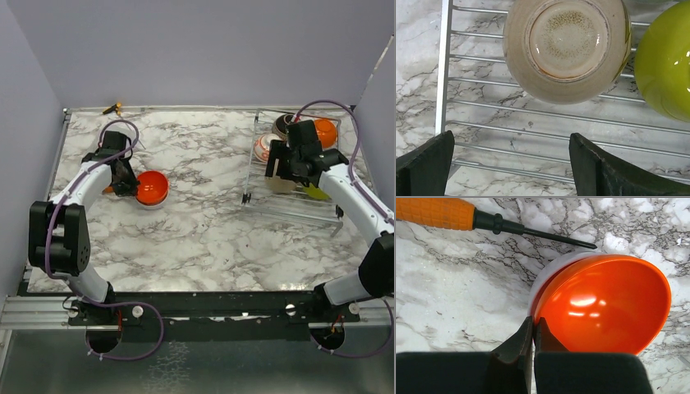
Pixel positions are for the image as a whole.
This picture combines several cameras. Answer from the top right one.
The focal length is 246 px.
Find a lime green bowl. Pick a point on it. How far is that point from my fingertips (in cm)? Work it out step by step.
Where the fingertips would meet: pixel (510, 138), depth ≈ 14.9 cm
Lime green bowl: pixel (677, 69), depth ≈ 18.2 cm
Forward = object depth − fingertip depth = 18.2 − 14.9 = 3.3 cm
Right of the fingertips ≈ 12.4 cm
Down from the fingertips ≈ -4.7 cm
Distance = √(forward² + right² + down²) = √(3.3² + 12.4² + (-4.7)²) = 13.7 cm
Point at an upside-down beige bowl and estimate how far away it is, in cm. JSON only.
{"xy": [568, 36], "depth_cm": 17.1}
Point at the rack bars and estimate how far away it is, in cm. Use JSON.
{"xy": [505, 129], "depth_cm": 30.4}
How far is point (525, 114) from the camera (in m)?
0.298
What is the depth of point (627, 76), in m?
0.270
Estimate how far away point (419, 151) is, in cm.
11.2
